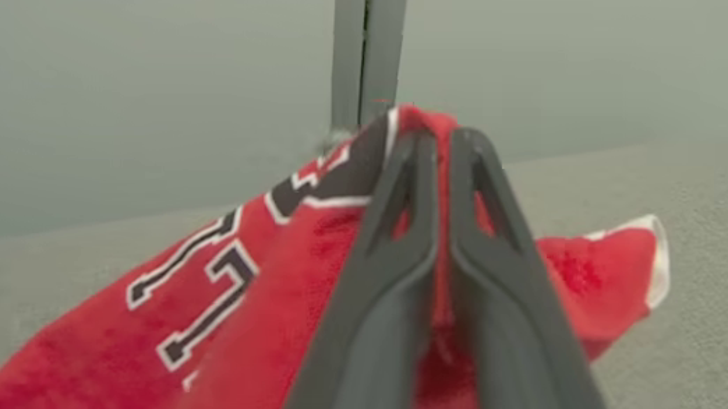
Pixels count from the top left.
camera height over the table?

The camera is at 25.5 cm.

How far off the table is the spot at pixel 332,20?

Its height is 1.5 cm.

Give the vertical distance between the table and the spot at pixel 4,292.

Its height is 0.0 cm.

